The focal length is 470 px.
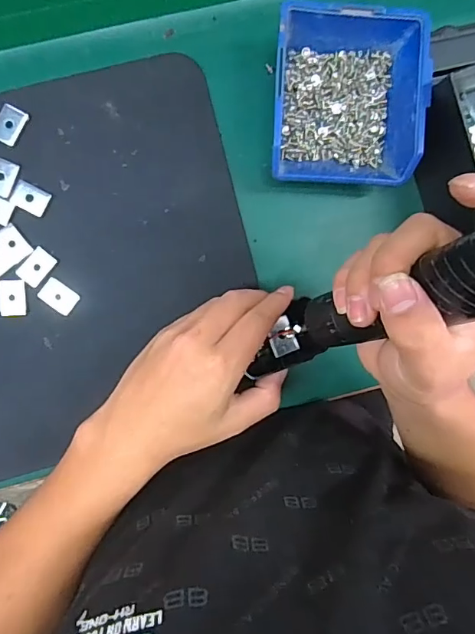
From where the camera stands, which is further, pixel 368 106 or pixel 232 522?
pixel 368 106

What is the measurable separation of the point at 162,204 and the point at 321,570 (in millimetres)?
282

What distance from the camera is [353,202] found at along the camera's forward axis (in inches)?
15.78

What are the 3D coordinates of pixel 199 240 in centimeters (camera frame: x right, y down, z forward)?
(-3.2, -6.5, 38.7)

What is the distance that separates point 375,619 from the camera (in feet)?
0.66

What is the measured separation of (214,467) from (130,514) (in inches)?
2.44

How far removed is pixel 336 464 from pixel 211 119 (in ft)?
0.93

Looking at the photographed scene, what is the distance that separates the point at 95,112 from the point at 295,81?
0.17 m

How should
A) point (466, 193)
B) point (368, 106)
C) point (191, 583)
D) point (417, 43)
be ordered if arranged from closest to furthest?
point (466, 193) → point (191, 583) → point (417, 43) → point (368, 106)

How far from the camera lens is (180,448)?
0.30 meters

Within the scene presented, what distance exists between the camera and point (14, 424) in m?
0.39

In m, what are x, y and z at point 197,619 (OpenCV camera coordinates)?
(-0.017, 0.127, 0.202)

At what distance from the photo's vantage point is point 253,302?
1.029 feet

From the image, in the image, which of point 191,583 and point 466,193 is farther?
point 191,583

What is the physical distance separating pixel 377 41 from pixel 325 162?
0.10 meters

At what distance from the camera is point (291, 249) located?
0.41 metres

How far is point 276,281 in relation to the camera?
15.89 inches

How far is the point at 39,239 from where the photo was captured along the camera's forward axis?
37.1 centimetres

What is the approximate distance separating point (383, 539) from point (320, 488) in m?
0.06

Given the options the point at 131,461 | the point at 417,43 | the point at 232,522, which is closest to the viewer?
the point at 232,522

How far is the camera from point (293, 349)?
345 millimetres

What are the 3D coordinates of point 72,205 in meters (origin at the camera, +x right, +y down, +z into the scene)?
(-0.134, -0.091, 0.372)

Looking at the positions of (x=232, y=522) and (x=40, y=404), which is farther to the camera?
(x=40, y=404)
